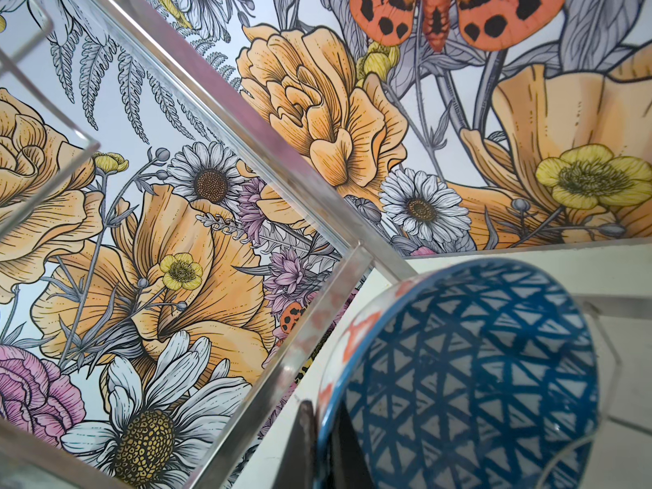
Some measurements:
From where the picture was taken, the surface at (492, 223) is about 29.7 cm away.
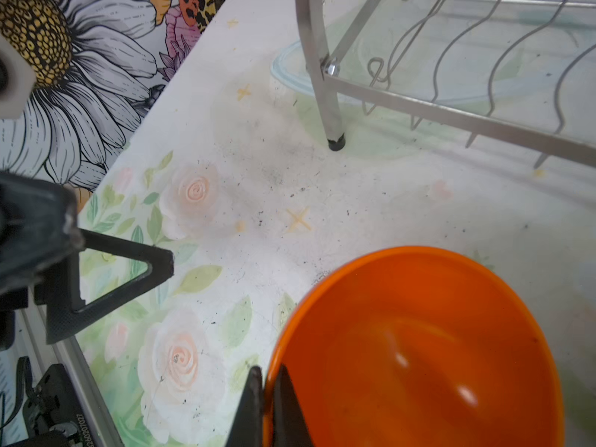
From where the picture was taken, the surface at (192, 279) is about 25.8 cm away.
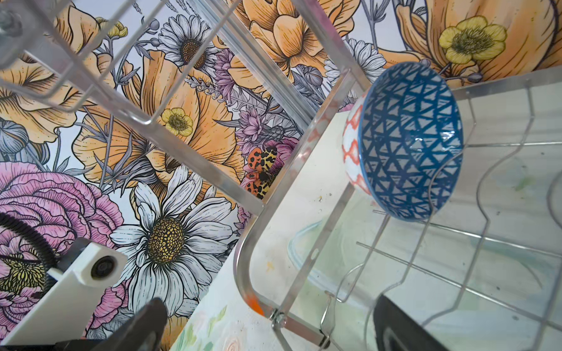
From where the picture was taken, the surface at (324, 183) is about 38.7 cm away.
